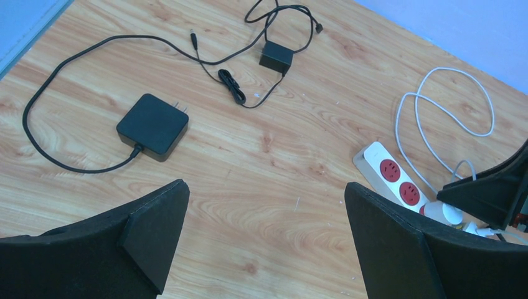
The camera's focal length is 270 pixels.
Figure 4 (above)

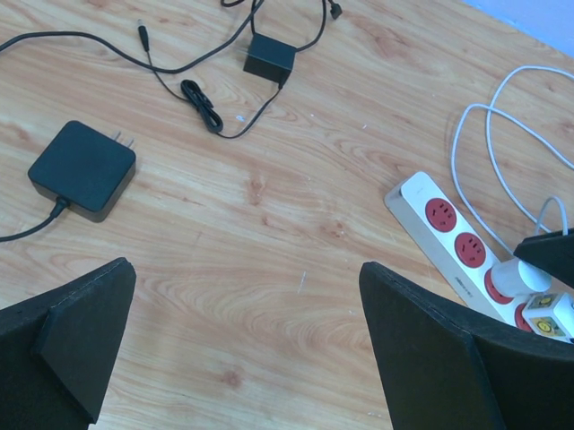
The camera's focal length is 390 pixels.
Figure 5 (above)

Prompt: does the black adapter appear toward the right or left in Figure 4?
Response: Left

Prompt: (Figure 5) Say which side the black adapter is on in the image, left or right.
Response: Left

